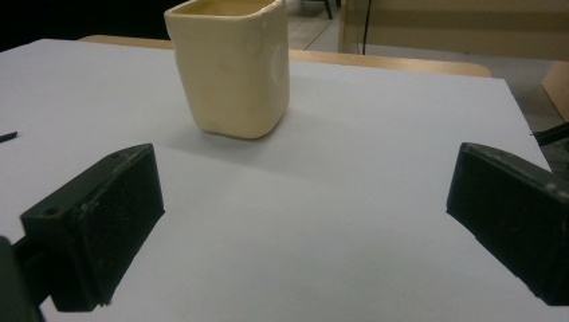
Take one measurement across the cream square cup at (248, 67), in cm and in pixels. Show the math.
Physical span ≈ 9.7 cm
Edge pixels: (179, 71), (287, 66)
Apparent span = √((287 − 179)² + (71 − 66)²) = 108 px
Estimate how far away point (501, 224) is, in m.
0.073
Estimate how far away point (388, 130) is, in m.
0.284
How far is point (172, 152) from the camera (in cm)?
27.4
